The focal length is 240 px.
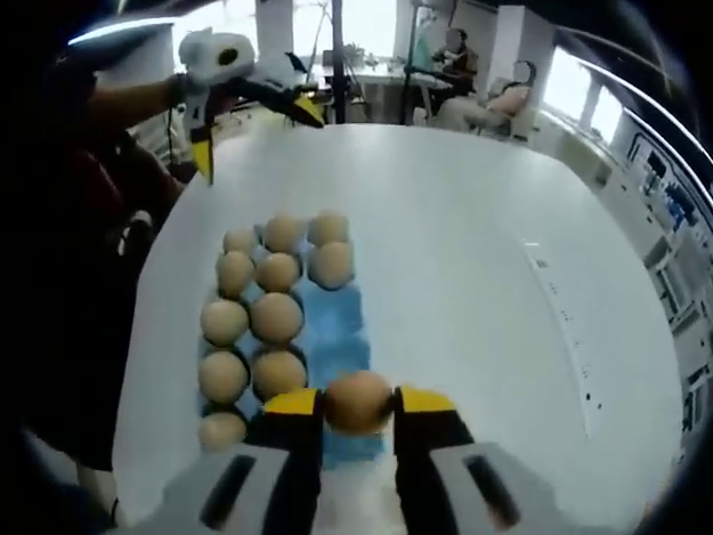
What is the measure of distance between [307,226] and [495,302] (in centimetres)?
22.8

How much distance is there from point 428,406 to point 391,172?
379 millimetres

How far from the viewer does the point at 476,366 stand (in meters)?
0.191

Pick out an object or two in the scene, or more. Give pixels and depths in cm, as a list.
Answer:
- white table (471,257): 27.5 cm
- blue egg tray (335,326): 19.0 cm

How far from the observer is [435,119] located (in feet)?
5.905

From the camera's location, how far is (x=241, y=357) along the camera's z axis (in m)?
0.158

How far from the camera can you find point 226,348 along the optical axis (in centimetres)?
16.4

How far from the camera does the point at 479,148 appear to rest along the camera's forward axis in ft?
1.677

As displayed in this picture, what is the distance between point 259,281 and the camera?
199 millimetres

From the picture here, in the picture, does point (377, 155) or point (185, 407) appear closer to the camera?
point (185, 407)

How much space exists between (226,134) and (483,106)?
121.57 inches

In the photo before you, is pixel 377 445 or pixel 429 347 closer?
pixel 377 445

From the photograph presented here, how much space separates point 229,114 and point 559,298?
485.4cm

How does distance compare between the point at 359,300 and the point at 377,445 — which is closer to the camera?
the point at 377,445

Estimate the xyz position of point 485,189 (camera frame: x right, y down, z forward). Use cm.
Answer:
(23.6, -14.5, 38.0)

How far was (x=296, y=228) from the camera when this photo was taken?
0.235 metres

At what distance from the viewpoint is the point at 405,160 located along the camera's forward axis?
16.64 inches

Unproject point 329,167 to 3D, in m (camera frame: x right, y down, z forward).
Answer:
(-0.048, -0.177, 0.395)
